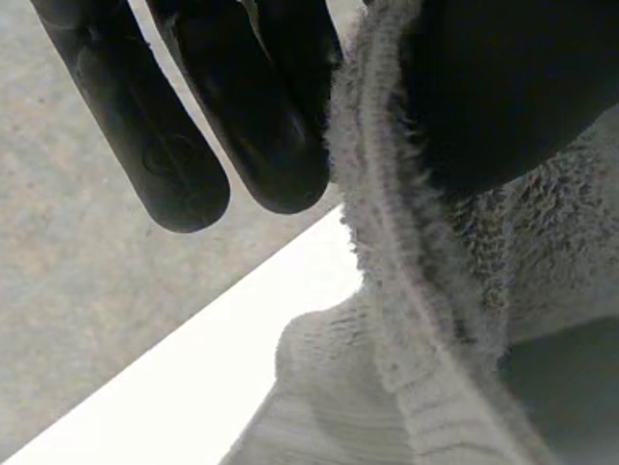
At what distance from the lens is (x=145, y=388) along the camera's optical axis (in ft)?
2.042

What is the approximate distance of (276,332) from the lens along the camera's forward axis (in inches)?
22.67

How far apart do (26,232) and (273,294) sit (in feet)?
0.790

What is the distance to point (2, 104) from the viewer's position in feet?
1.958

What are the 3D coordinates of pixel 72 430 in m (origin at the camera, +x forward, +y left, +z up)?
(0.629, 0.226, -0.190)

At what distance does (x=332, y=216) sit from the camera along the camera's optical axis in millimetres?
701

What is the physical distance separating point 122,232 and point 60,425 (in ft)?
0.654

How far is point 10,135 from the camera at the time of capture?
60.4 centimetres

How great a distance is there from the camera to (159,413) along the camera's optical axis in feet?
1.882

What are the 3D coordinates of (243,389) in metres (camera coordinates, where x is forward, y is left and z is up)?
(0.533, 0.053, -0.130)

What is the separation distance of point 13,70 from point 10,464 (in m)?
0.377

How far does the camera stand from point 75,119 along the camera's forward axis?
24.35 inches

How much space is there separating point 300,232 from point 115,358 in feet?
0.764

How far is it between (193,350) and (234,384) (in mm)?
96

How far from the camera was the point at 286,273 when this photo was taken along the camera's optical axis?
2.153 feet

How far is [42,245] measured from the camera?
2.071 feet

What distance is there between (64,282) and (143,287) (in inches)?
2.96

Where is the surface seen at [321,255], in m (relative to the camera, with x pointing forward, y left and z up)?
(0.644, -0.013, -0.023)
